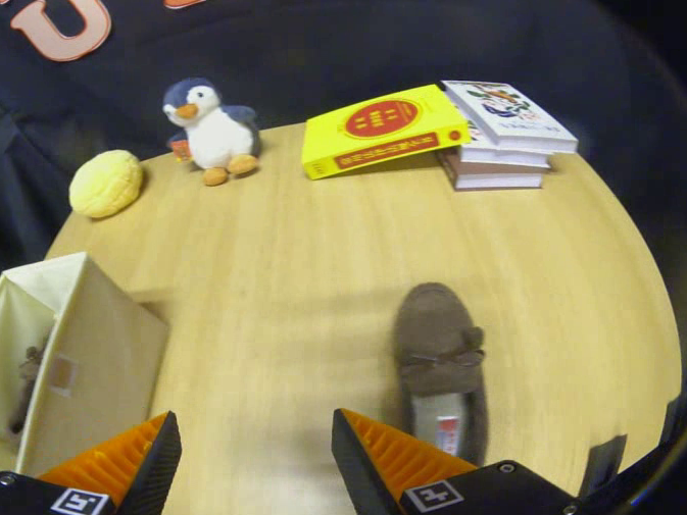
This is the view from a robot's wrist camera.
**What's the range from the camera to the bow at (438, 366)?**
25.6 cm.

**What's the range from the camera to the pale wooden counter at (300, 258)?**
43.0 cm.

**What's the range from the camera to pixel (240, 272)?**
42.7 cm.

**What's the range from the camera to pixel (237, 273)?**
42.6 cm.

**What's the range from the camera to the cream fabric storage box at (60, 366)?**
18.8 cm.

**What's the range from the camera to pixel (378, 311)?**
37.0 cm.

